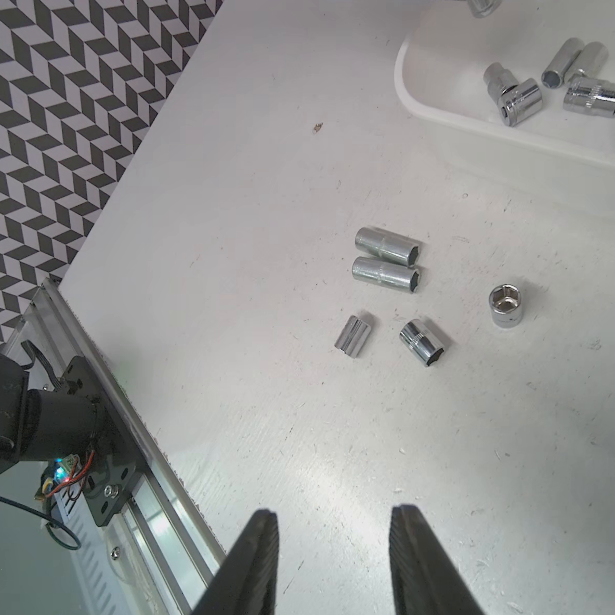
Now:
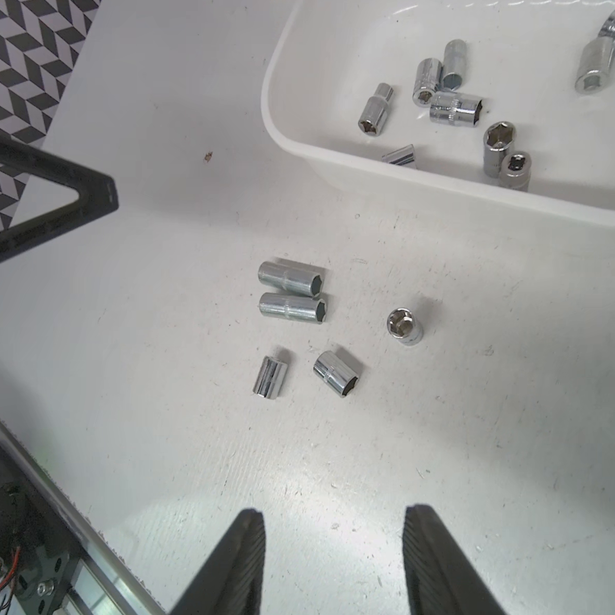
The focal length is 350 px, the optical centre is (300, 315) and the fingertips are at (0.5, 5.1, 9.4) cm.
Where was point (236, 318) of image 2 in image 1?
[324, 279]
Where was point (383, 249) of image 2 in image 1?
[489, 230]
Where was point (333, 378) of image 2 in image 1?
[419, 347]
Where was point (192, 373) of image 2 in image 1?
[272, 323]
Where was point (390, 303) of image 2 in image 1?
[488, 284]
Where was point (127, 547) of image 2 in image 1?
[188, 471]
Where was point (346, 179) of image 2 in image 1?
[465, 151]
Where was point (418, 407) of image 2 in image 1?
[506, 390]
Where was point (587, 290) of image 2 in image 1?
out of view
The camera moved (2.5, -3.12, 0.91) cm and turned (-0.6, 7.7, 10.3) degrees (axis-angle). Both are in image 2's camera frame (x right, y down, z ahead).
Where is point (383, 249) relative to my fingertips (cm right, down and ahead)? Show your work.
Match in image 1: (489, 230)
Lens distortion: small
Corrected for the turn = (489, 230) rotated by (0.6, -7.7, -10.3) degrees = (416, 204)
Shift in y = 204 - 249 = -45 px
Pixels from centre = 204 - 315 = -111 px
Depth = (focal length * move down - pixels from centre * move ahead) / shift = (350 * (-3.12) - (-111) * 0.91) / (-45) = (-1092 - (-101.01)) / (-45) = -990.99 / (-45) = 22.0 cm
Right of the camera ~ 5.2 cm
Down from the camera ~ -3.9 cm
Offset = (right, down, depth) - fingertips = (5.2, -3.9, 22.0) - (0.5, 5.1, 9.4) = (4.7, -9.0, 12.6) cm
Would closing now pinch that exact spot? no
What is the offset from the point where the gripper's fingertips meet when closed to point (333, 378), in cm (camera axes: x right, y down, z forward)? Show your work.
Match in image 1: (419, 347)
Lens distortion: small
Corrected for the turn = (419, 347) rotated by (0.6, -7.7, -10.3) degrees = (372, 325)
Shift in y = 325 - 378 = -53 px
Pixels from centre = 325 - 315 = 10 px
Depth = (focal length * move down - pixels from centre * move ahead) / shift = (350 * (-3.12) - 10 * 0.91) / (-53) = (-1092 - 9.1) / (-53) = -1101.1 / (-53) = 20.8 cm
Right of the camera ~ 2.0 cm
Down from the camera ~ 3.5 cm
Offset = (right, down, depth) - fingertips = (2.0, 3.5, 20.8) - (0.5, 5.1, 9.4) = (1.5, -1.6, 11.4) cm
Would closing now pinch that exact spot? no
